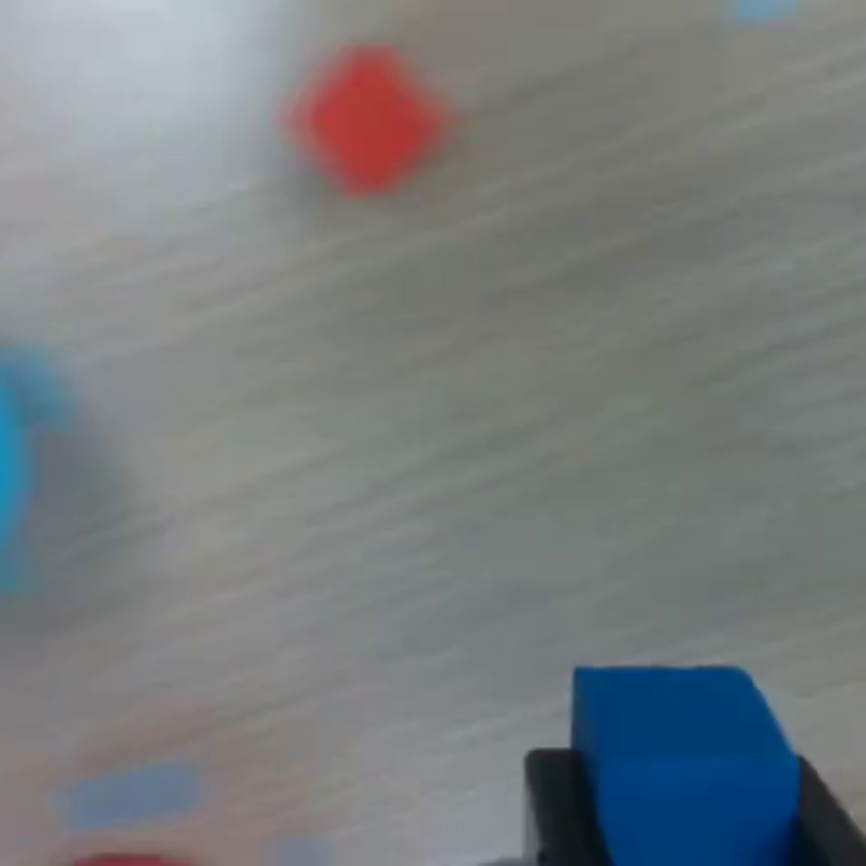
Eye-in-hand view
[request] Before I do anything, I need to know how wide the red cube at (x=367, y=121) is. (in mm)
[reply] About 28 millimeters
[request] I'd like the distance from the camera to the red cube at (x=367, y=121). (in mm)
[reply] About 250 millimeters
